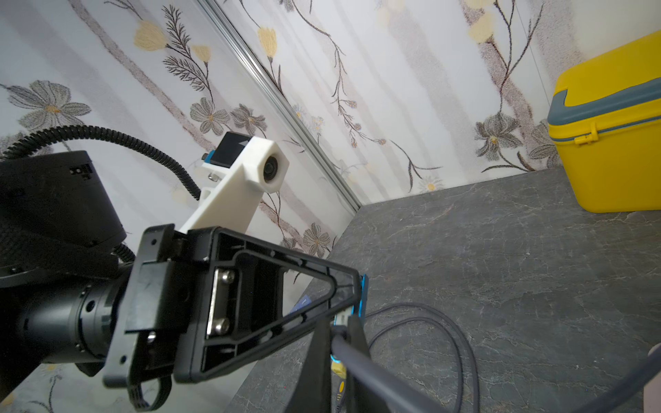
Input: Please verify whether the lens is less than 100 centimetres from pixel (351, 233).
Output: Yes.
Input: distance from camera to pixel (329, 115) (centimeters)?
Output: 72.7 centimetres.
Input: Would you say pixel (253, 71) is behind pixel (134, 376), depth-wise, from the camera's view?
Output: Yes.
Input: I'd like the distance from the camera to pixel (74, 250). Measure in centimeters.
Output: 12.8 centimetres.
Input: Can you tell how far pixel (606, 150) is from the camera (centimeters)?
Output: 27.9 centimetres.
Input: Can you estimate how far pixel (74, 250) is from pixel (253, 71) (centimeters)?
Output: 74.4 centimetres.
Input: What depth does the camera see pixel (261, 52) at (centimeters)?
Output: 71.7 centimetres.
